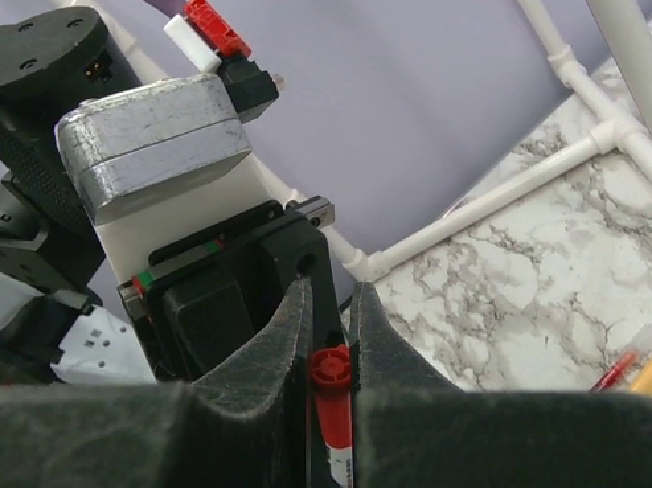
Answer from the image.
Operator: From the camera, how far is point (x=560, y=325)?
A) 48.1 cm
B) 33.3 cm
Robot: A
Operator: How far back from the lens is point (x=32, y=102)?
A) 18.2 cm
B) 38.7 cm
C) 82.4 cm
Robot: A
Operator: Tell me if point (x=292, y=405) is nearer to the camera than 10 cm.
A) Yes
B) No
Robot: A
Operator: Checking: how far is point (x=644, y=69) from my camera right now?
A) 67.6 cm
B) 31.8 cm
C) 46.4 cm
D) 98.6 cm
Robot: B
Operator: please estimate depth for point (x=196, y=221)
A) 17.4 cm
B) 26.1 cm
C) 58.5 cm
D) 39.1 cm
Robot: A
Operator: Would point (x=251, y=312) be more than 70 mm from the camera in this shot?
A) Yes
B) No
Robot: A
